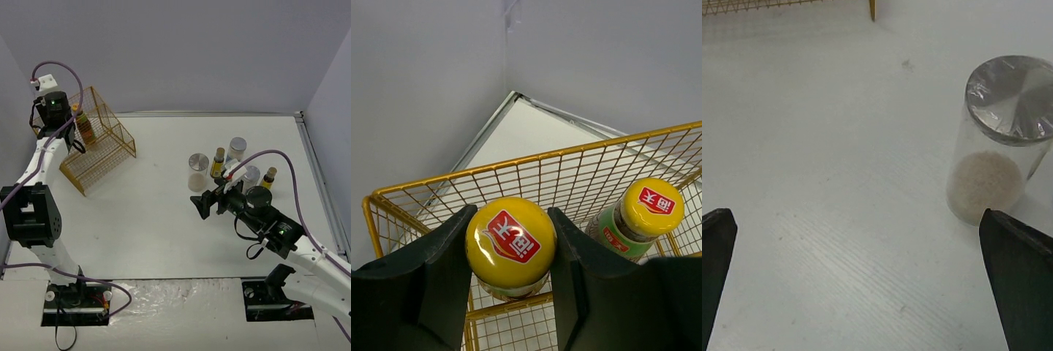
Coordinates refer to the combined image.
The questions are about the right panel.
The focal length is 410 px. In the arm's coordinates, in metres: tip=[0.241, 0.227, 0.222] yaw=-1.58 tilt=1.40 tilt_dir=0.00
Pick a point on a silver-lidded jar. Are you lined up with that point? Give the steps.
Silver-lidded jar: pixel (1014, 136)
Spot straight below the gripper: (880, 323)
Offset right in the picture ≈ 0.089 m
Offset up in the picture ≈ 0.081 m
Picture right, in the arm's axes = (cos(yaw), sin(yaw)) = (cos(-1.58), sin(-1.58)) = (-0.009, -1.000)
Picture up, in the arm's axes = (-sin(yaw), cos(yaw)) = (1.000, -0.009)
Move = offset right × picture right + offset up × picture up = 0.089 × (-0.009, -1.000) + 0.081 × (1.000, -0.009) = (0.080, -0.090) m
Target = tip + move = (0.241, 0.227) + (0.080, -0.090) = (0.321, 0.137) m
Distance to move = √(0.080² + (-0.090)²) = 0.120 m
Lined up (within 0.02 m)? 0.120 ≥ 0.02, so no
